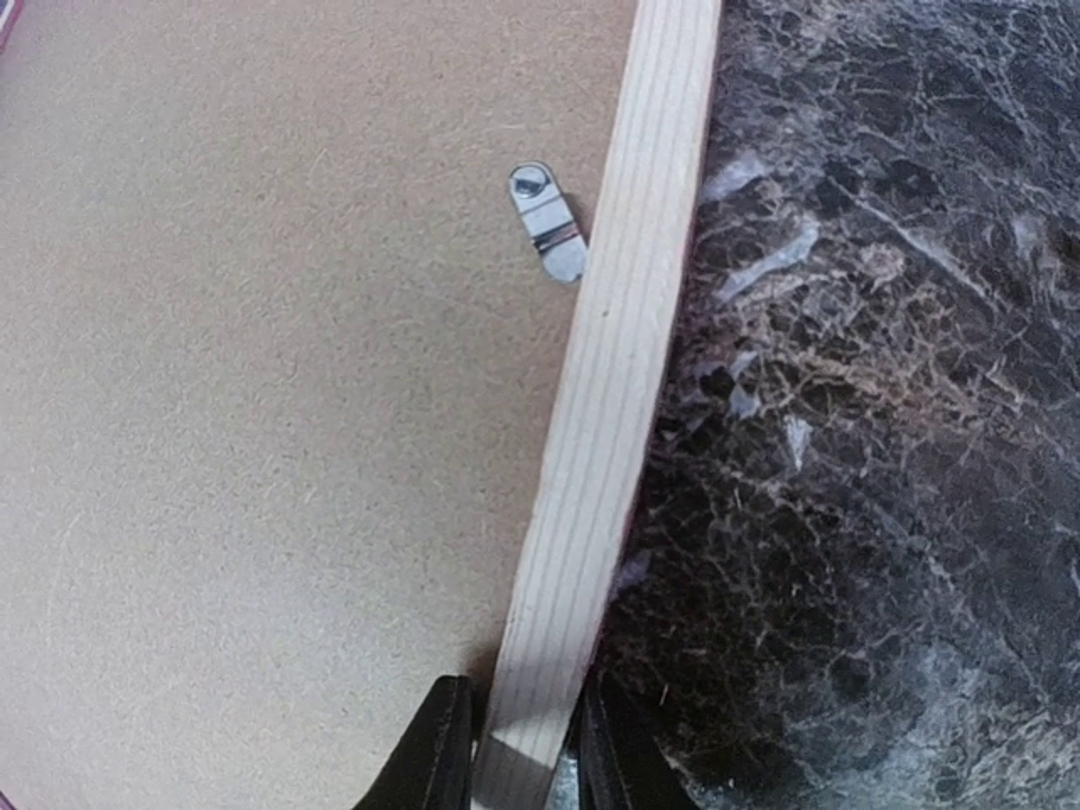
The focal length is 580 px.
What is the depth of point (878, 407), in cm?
8.9
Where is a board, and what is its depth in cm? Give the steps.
Pixel: (625, 316)
Edge pixels: (557, 395), (653, 416)
Span in pixels = sqrt((653 - 557)**2 + (416 - 395)**2) = 98 px
Real span ~ 1.6 cm
Distance = focal length * real span / span in pixels = 580 * 1.6 / 98 = 9.5 cm
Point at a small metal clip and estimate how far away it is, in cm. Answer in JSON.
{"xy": [549, 220], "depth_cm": 10.1}
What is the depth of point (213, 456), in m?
0.115
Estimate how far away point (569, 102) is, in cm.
10.1
